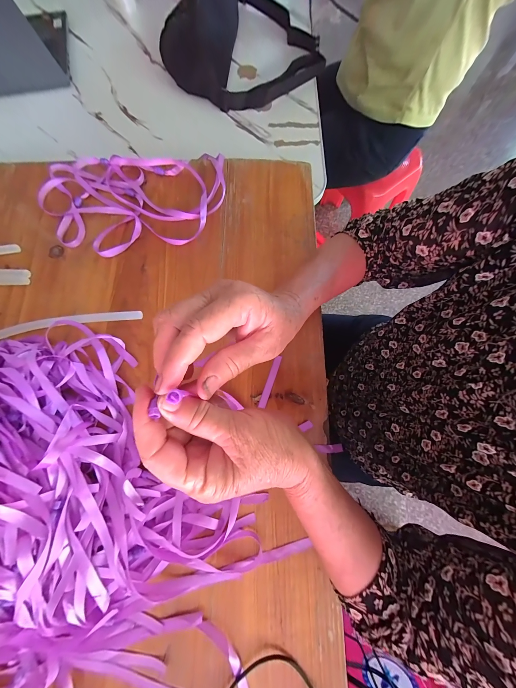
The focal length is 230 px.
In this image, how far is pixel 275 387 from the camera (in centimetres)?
30.5

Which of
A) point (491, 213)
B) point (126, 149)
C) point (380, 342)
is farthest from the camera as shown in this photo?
point (126, 149)

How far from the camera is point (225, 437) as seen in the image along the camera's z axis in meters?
0.15

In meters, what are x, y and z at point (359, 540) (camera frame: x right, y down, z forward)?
(0.086, 0.167, 0.191)

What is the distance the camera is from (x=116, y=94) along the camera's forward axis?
497mm

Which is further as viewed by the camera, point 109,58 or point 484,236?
point 109,58

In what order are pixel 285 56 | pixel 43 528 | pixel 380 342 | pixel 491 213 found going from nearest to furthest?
pixel 491 213, pixel 43 528, pixel 380 342, pixel 285 56

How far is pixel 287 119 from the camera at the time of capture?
0.48 meters

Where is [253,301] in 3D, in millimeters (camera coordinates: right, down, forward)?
(-3, -29, 158)

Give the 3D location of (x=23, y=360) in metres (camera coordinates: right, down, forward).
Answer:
(-0.269, 0.020, 0.266)

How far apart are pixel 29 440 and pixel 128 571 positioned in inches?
6.98

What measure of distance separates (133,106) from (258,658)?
0.90 metres

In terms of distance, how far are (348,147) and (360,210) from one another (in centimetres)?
26.4

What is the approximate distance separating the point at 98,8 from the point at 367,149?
0.75 metres

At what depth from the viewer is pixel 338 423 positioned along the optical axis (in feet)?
1.52

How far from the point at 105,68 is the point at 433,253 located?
780mm

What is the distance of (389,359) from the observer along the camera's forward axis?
0.34 m

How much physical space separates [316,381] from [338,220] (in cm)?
127.8

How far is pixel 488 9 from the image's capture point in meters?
0.44

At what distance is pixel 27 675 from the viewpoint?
0.23 m

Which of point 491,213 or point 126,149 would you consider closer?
point 491,213

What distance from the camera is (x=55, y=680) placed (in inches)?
8.93

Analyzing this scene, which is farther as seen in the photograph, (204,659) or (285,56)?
(285,56)
